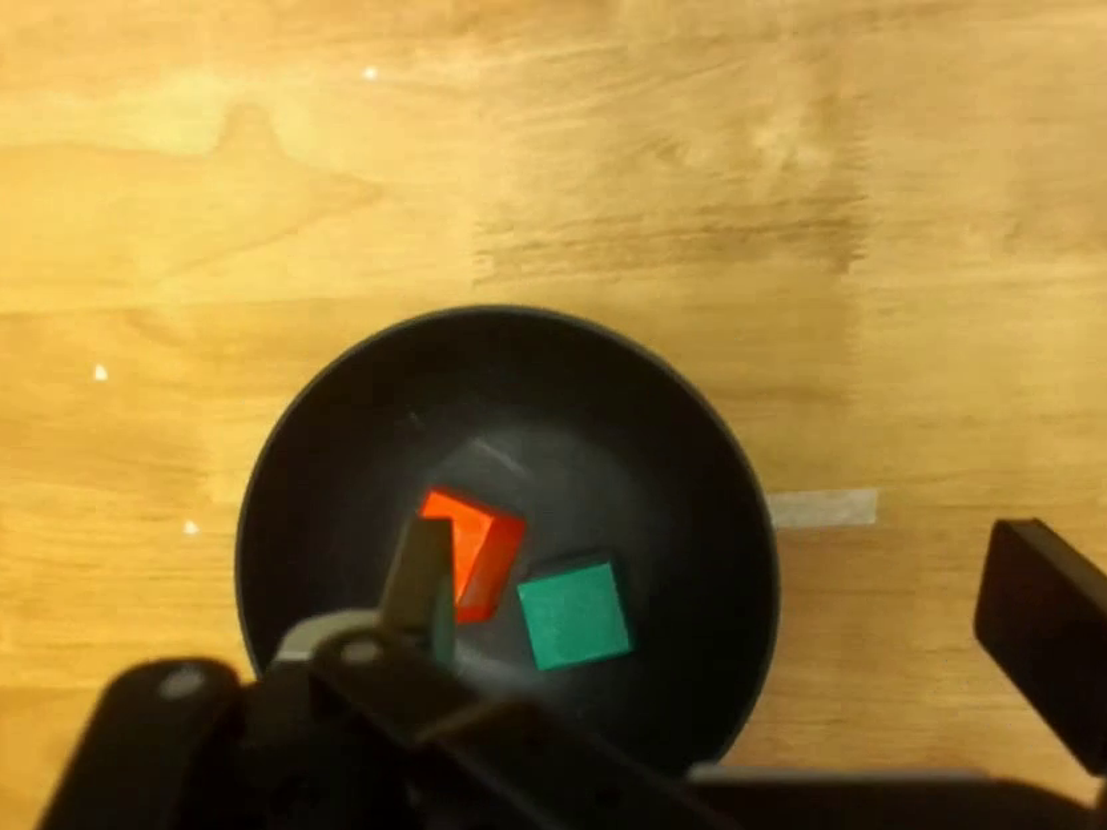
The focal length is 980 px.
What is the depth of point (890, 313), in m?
0.333
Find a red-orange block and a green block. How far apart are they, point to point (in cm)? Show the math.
Red-orange block: pixel (498, 564), depth ≈ 34.9 cm
Green block: pixel (575, 615), depth ≈ 33.7 cm
Gap in the image plane ≈ 3.2 cm
Depth gap = 34.9 − 33.7 = 1.2 cm
Straight-line distance = √(gap in the image plane² + depth gap²) = √(3.2² + 1.2²) = 3.4 cm
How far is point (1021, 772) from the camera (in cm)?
34.6
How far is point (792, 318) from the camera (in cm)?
33.8
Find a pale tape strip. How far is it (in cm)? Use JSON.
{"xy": [826, 510], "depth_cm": 34.5}
